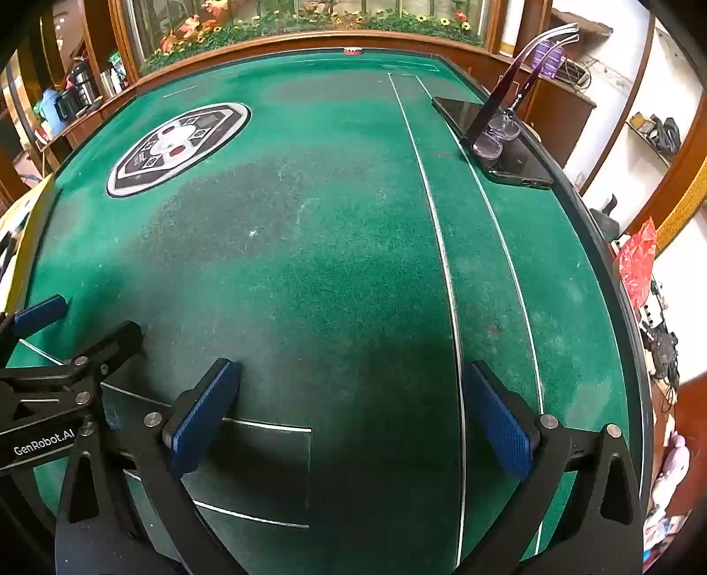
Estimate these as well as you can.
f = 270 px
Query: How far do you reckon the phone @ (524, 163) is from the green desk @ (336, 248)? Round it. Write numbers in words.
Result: nineteen centimetres
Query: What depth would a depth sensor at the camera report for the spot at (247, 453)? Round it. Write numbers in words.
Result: nine centimetres
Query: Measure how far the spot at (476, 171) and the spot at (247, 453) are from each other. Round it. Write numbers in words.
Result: twenty-four centimetres
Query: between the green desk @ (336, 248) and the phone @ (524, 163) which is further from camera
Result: the phone
